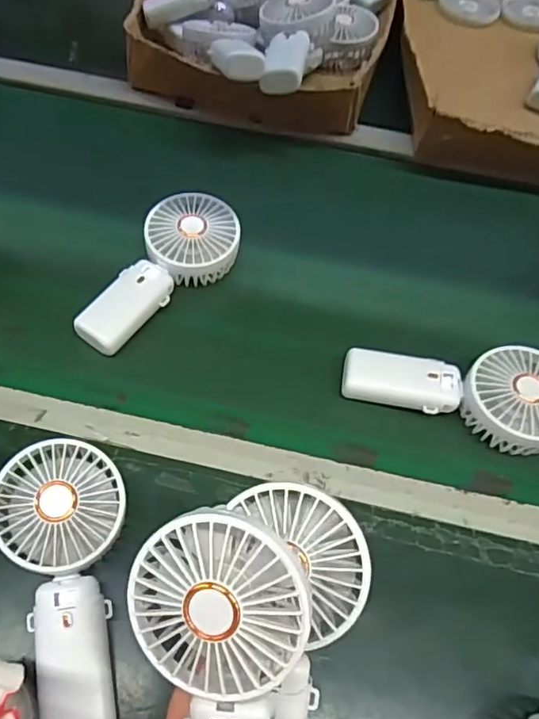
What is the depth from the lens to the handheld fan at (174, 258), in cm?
50.6
